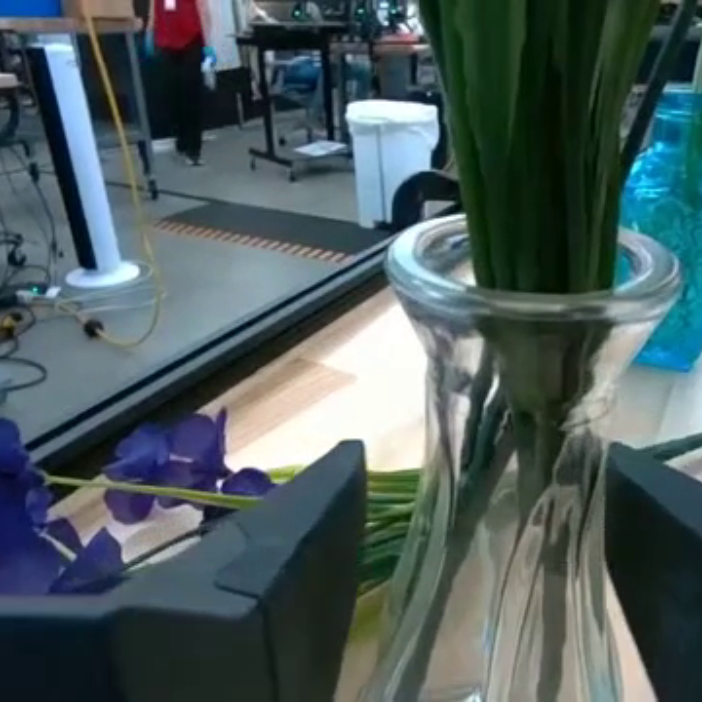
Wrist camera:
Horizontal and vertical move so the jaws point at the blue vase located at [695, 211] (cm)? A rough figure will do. 10 centimetres to the right, 2 centimetres up
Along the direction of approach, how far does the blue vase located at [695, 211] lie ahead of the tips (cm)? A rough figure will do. ~18 centimetres
